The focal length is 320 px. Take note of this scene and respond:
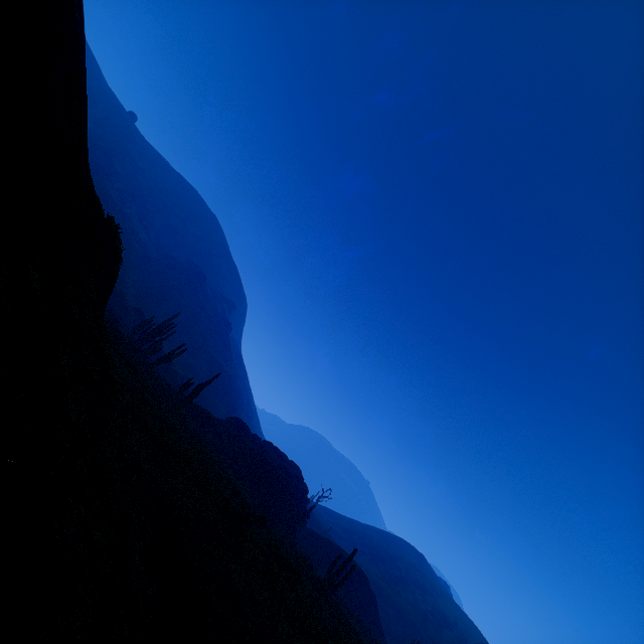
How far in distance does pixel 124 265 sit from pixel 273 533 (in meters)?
58.8

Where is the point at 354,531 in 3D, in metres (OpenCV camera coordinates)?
(7.88, 50.54, 77.56)

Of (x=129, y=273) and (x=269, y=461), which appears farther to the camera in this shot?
(x=129, y=273)

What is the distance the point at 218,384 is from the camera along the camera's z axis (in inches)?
2613

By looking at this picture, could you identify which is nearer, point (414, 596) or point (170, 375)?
point (170, 375)

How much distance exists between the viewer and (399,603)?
57406 mm

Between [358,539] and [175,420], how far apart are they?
73629mm

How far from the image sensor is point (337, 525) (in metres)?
77.1

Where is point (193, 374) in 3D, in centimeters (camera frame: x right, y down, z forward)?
(-2459, 1013, 6172)

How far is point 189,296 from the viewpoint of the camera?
73.4m

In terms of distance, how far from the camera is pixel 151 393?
631 inches

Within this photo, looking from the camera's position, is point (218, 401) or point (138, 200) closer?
point (218, 401)

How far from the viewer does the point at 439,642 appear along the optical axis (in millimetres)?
54938

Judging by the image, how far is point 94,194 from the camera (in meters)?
6.10

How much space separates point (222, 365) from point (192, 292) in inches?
744

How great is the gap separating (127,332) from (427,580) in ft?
265

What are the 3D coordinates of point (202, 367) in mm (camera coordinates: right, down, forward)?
(-23862, 9162, 64438)

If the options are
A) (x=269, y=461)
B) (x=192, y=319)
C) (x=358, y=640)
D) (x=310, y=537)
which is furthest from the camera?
(x=192, y=319)

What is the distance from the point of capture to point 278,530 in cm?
2325

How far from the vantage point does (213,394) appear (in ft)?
207

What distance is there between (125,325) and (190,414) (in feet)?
62.3

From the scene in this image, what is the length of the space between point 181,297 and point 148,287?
764cm

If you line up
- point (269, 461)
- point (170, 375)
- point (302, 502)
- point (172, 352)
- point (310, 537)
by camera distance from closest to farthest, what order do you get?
1. point (172, 352)
2. point (269, 461)
3. point (302, 502)
4. point (310, 537)
5. point (170, 375)
